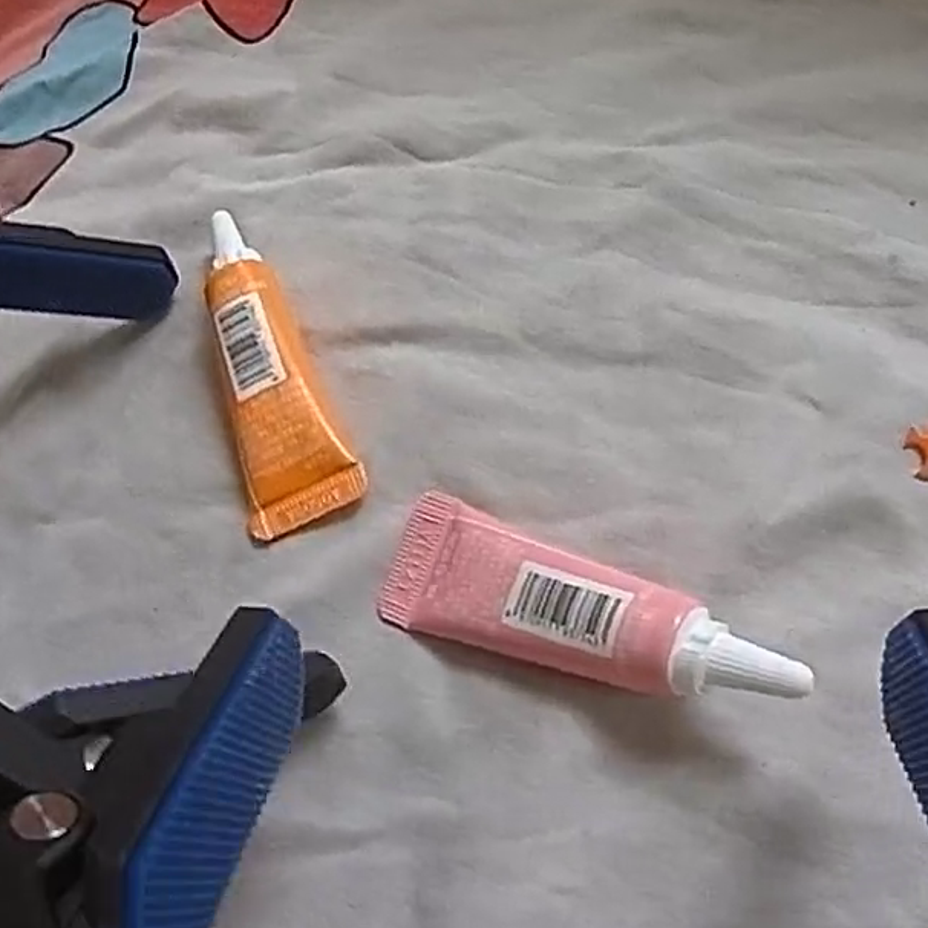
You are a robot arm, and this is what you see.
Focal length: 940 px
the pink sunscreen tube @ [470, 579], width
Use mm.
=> 18 mm
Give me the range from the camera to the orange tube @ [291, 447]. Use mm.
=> 169 mm
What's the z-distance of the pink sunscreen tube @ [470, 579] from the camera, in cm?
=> 15.4 cm
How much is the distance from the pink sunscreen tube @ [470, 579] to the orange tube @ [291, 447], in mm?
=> 44 mm
